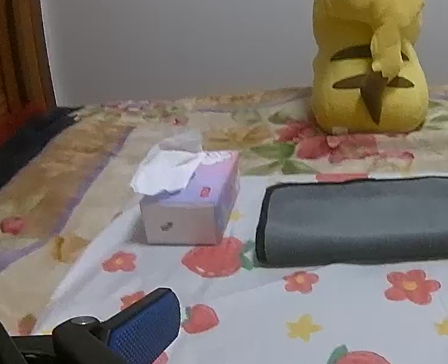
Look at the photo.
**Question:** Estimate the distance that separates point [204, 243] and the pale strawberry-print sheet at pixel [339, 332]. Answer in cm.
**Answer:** Around 20.3 cm.

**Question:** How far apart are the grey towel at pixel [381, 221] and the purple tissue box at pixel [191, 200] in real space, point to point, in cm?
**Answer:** Around 21.1 cm.

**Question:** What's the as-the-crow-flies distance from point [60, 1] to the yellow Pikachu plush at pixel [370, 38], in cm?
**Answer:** Around 158.8 cm.

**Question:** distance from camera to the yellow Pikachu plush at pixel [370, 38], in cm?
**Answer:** Around 75.7 cm.

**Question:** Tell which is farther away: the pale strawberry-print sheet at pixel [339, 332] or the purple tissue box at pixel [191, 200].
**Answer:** The purple tissue box.

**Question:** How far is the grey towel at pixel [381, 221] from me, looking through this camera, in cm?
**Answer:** Around 46.8 cm.

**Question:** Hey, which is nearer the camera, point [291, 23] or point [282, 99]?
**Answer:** Point [282, 99].

